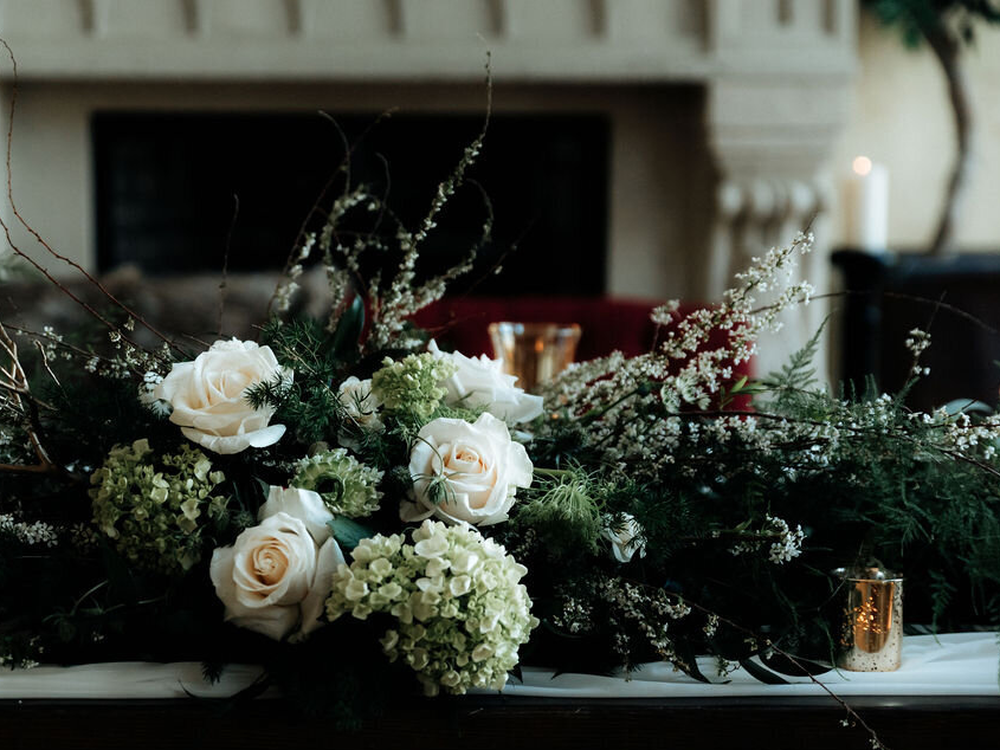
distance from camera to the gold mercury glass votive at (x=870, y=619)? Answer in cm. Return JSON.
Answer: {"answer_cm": 129.4}
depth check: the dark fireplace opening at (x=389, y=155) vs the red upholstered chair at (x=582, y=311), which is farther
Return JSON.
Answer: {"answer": "dark fireplace opening"}
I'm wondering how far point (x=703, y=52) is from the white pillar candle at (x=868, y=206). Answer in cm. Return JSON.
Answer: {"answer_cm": 96.4}
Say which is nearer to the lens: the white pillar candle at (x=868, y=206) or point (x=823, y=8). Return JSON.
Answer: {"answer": "white pillar candle at (x=868, y=206)"}
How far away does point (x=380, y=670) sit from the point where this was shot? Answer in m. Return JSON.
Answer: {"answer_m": 1.237}
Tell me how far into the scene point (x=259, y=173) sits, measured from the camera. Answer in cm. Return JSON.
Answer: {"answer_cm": 376.9}
